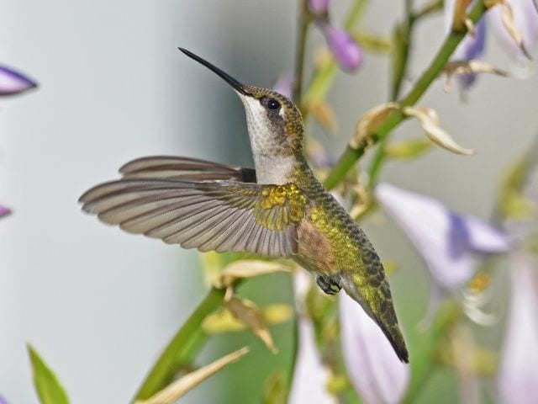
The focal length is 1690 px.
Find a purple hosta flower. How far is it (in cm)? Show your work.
Pixel: (441, 239)
Edge pixels: (381, 183), (473, 271)
Apparent size = sqrt((473 - 381)^2 + (271 - 183)^2) = 127 px
Physical size: about 3.3 cm
Distance = focal length * physical size / apparent size = 1690 * 3.3 / 127 = 43.9 cm
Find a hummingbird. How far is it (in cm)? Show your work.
Pixel: (253, 207)
Edge pixels: (129, 162), (382, 265)
Apparent size = sqrt((382 - 129)^2 + (265 - 162)^2) = 273 px
Physical size: about 5.8 cm
Distance = focal length * physical size / apparent size = 1690 * 5.8 / 273 = 35.9 cm
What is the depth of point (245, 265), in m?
0.36
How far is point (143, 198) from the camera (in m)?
0.33
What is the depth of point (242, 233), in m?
0.35
